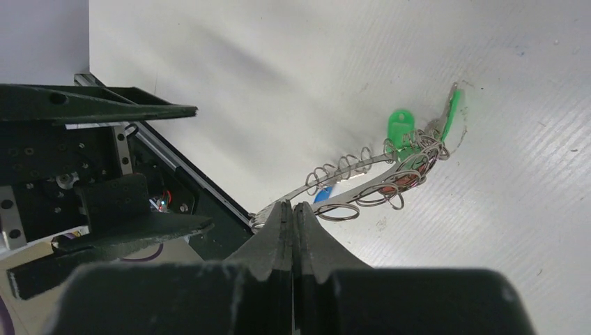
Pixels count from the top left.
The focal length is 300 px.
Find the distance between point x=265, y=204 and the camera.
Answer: 40.3 centimeters.
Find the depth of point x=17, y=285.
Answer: Roughly 18.1 centimeters.
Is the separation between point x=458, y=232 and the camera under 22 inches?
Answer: Yes.
